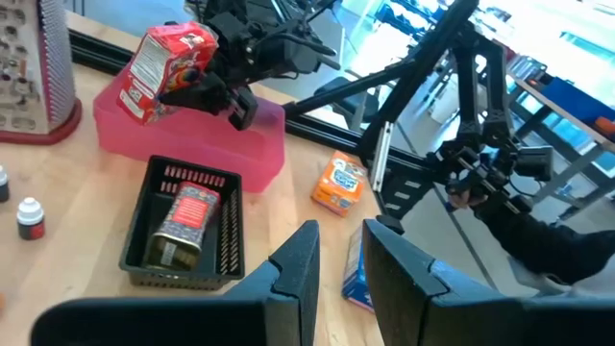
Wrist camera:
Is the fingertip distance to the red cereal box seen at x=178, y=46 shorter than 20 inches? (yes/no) yes
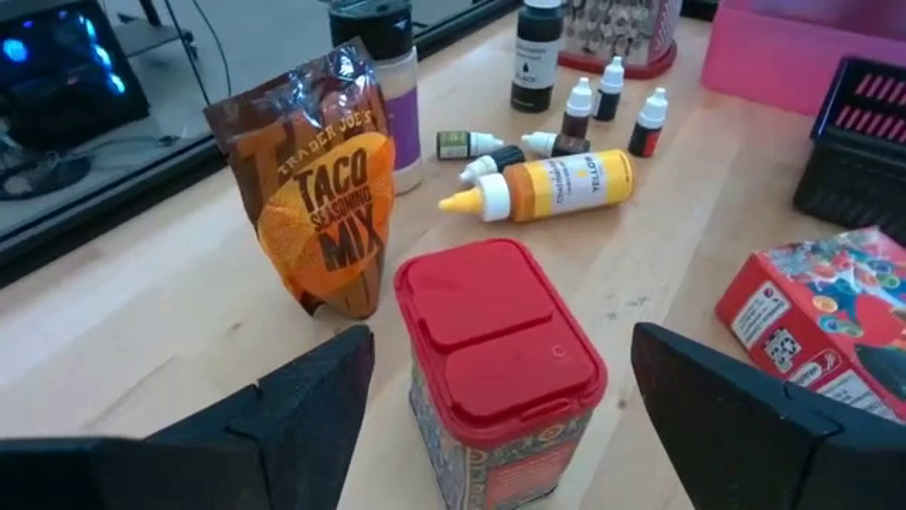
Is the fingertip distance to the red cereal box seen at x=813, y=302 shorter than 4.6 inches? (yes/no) no
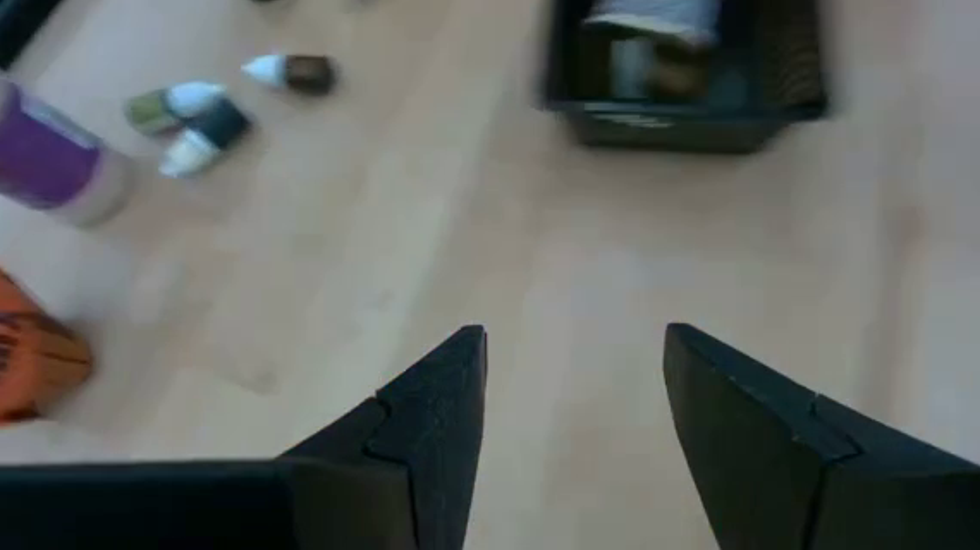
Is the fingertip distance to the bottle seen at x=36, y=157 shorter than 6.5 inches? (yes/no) no
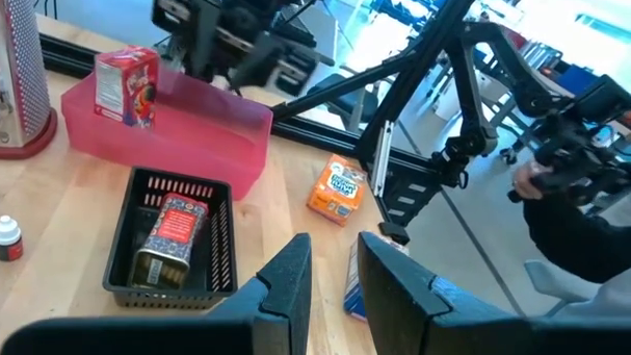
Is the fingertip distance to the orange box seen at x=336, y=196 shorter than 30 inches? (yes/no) yes
